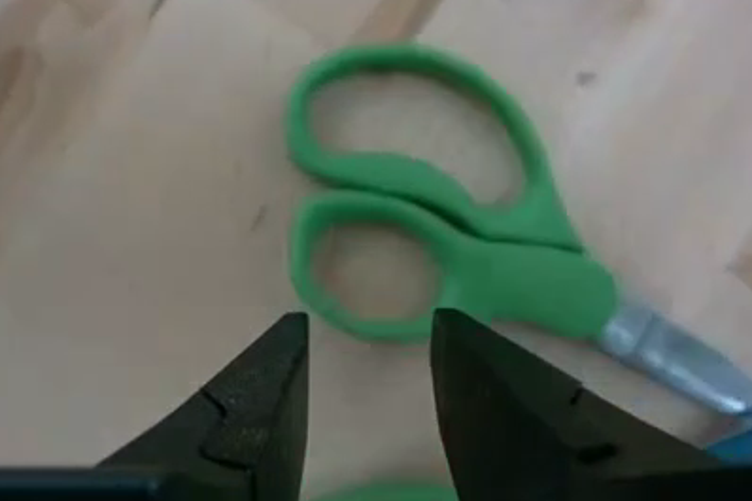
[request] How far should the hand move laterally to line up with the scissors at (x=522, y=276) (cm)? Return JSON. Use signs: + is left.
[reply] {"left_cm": -3.2}
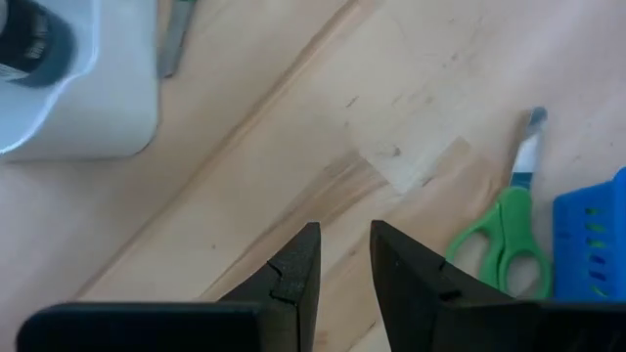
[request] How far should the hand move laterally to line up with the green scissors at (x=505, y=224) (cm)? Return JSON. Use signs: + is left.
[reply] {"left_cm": -9.5}
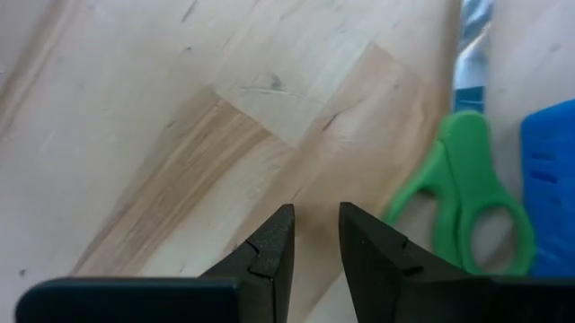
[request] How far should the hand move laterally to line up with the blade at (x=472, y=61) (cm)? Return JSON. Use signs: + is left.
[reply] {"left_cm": -5.6}
